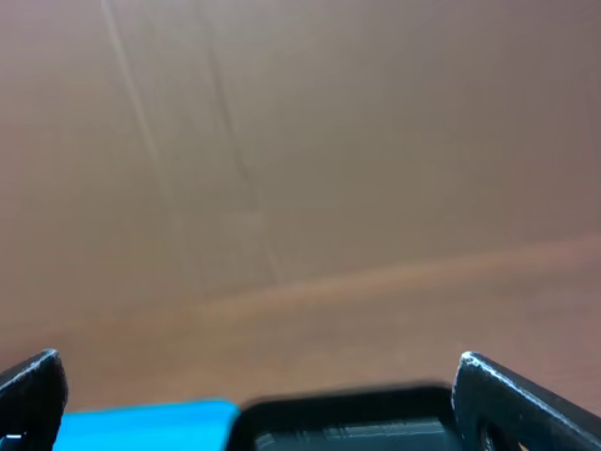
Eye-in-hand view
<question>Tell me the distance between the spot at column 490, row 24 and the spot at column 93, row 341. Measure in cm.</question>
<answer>73.9cm</answer>
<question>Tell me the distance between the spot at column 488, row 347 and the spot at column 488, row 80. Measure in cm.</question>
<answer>34.1cm</answer>
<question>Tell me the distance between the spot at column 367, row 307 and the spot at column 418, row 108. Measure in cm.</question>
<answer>27.8cm</answer>
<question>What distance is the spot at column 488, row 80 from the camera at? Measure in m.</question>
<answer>0.553m</answer>
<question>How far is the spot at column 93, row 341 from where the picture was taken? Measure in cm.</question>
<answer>64.0cm</answer>
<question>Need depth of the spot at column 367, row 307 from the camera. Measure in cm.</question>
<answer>54.5cm</answer>
